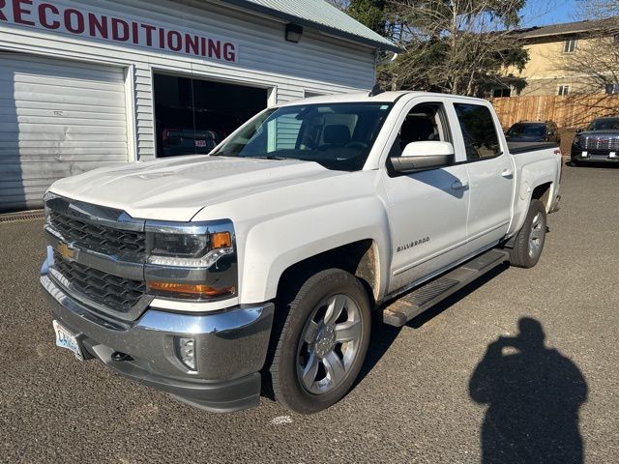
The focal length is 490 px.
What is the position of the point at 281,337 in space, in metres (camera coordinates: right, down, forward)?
(-0.14, 0.55, 2.52)

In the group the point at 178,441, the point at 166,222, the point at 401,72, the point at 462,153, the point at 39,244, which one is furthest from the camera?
the point at 401,72

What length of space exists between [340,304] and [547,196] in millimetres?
4306

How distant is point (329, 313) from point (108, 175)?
159 centimetres

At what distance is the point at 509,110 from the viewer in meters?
29.2

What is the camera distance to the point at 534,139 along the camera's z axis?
61.9 feet

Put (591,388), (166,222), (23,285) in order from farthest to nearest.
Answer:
(23,285) > (591,388) > (166,222)

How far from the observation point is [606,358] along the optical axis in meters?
3.60

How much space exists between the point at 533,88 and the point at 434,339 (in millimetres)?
39858

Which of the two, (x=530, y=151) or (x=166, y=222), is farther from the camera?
(x=530, y=151)

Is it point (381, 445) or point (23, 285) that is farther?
point (23, 285)

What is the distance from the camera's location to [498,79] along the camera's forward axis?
27.2m

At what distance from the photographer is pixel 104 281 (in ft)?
8.35

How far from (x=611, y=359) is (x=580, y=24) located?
38236 mm

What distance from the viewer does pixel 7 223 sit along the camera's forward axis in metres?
7.50

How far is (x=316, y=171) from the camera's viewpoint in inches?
121

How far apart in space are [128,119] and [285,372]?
8.16 metres

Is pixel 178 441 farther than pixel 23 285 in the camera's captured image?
No

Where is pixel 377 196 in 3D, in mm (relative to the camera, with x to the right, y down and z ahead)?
(431, -223, 3068)

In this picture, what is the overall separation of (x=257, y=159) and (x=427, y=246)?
4.65 ft

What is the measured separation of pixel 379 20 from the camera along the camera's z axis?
1019 inches

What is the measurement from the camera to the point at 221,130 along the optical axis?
13516 mm

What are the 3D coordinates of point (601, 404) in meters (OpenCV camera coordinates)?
(1.80, 1.07, 3.00)
